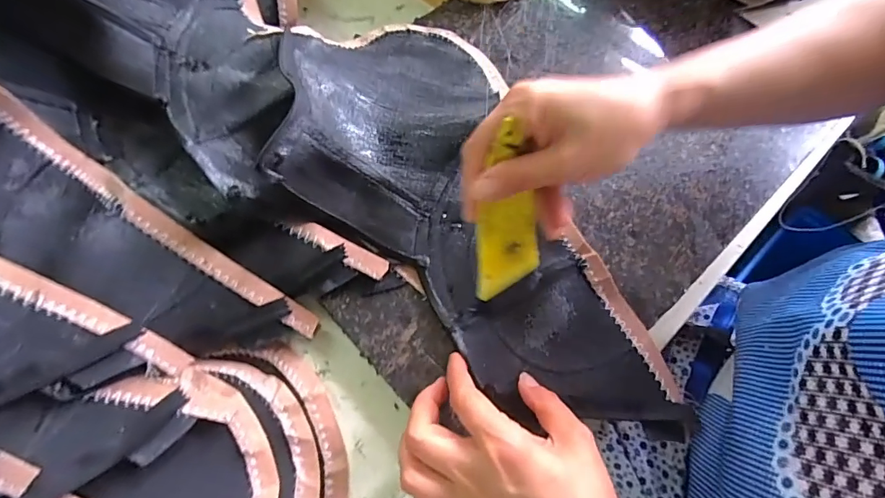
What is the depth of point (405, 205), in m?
0.30
